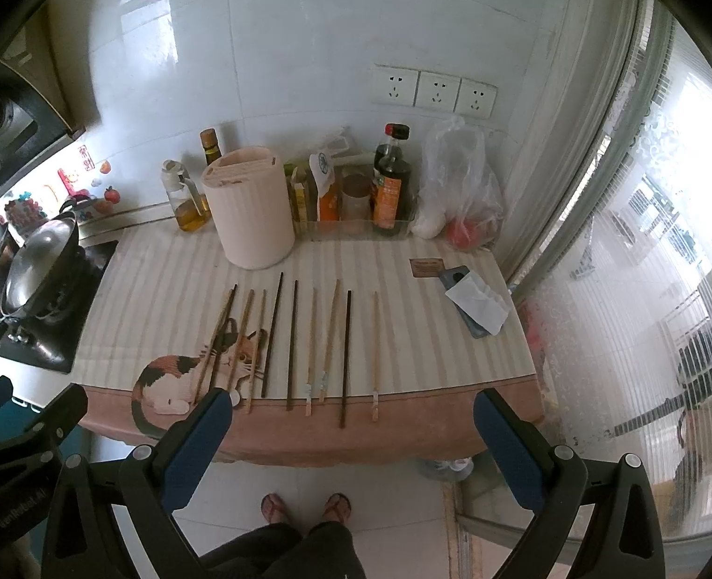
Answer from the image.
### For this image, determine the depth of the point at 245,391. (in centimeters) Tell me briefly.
About 43.1 cm.

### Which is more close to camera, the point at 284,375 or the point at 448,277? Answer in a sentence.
The point at 284,375 is closest.

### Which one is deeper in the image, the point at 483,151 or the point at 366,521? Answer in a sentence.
I think the point at 366,521.

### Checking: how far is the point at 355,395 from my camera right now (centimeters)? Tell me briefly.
About 44.0 cm from the camera.

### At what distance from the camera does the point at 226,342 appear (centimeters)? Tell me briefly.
Close to 47.8 cm.

